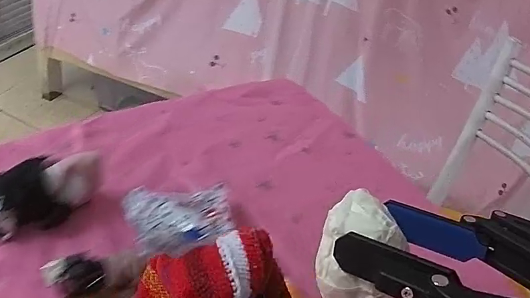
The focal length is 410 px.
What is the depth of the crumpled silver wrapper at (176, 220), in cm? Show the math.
Real size ≈ 6.0 cm
Opposite edges: (128, 223), (232, 218)
Apparent size = √((232 − 128)² + (223 − 218)²) = 104 px
Depth = focal length × real size / apparent size = 410 × 6.0 / 104 = 23.7 cm
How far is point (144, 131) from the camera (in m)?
0.332
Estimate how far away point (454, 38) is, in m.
0.939
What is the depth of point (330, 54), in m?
1.040
